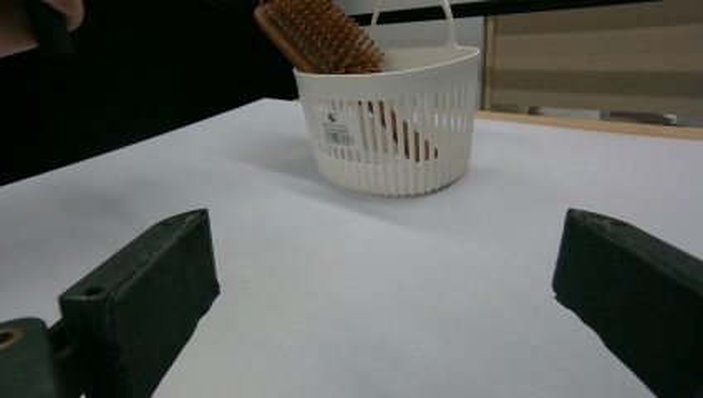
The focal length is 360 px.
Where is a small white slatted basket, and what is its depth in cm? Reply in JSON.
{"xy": [398, 116], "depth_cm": 26.2}
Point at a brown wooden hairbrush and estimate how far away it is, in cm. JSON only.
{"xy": [320, 33], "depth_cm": 32.2}
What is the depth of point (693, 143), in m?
0.32
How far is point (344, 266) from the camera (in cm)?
23.1
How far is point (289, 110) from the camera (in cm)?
59.6
